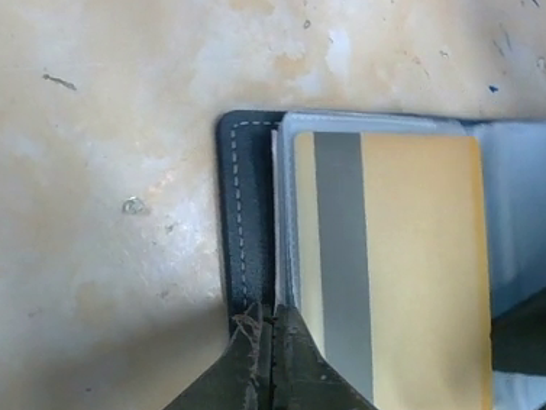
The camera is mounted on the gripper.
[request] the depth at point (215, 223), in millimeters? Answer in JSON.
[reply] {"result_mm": 152}
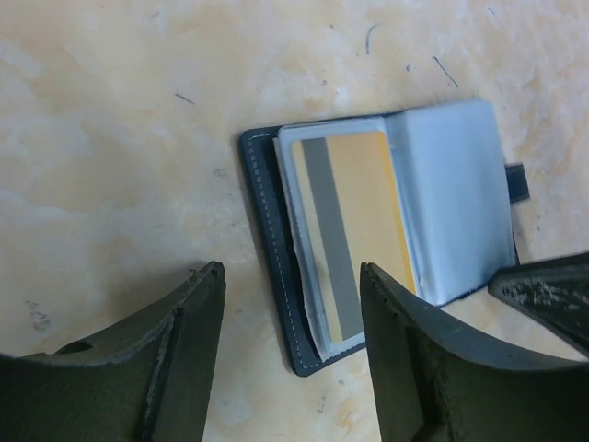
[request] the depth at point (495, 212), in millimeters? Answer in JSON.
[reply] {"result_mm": 213}
